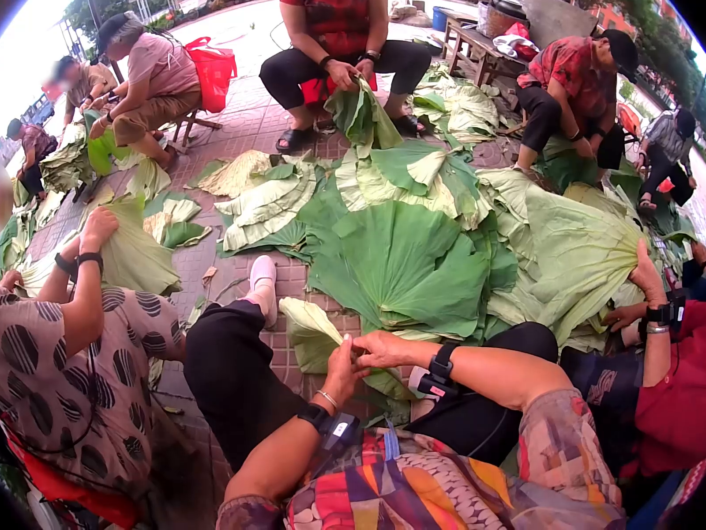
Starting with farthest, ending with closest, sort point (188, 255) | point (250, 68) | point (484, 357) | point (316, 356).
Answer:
point (250, 68), point (188, 255), point (316, 356), point (484, 357)

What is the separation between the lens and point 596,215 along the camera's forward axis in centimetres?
36.0

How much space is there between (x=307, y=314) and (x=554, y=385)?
1.624 feet

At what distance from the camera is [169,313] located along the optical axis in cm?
50.1

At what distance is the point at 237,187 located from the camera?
0.990m

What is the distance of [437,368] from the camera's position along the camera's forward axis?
0.373 metres

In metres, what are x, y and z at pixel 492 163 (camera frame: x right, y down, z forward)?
(0.646, -0.467, 1.071)

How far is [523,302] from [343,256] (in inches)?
22.27

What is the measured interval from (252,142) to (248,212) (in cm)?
50.7

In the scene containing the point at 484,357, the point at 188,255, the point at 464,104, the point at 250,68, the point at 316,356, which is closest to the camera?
the point at 484,357

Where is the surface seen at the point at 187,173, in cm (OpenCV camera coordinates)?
(-77.6, -42.9, 104.9)

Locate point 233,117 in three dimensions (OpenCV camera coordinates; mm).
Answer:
(-665, -828, 1244)

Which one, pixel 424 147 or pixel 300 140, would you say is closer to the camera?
pixel 424 147

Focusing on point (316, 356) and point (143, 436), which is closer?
point (143, 436)

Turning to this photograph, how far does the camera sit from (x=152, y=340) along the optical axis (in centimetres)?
44.1

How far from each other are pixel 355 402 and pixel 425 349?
1.174ft

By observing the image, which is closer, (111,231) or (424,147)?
(111,231)

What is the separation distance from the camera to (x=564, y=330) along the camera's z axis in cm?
41.5

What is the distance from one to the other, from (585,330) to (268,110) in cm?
180.6

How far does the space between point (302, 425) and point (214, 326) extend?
0.193 m

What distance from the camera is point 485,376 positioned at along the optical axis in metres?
0.324

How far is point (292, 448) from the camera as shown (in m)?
0.301

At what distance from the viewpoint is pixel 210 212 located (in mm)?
958
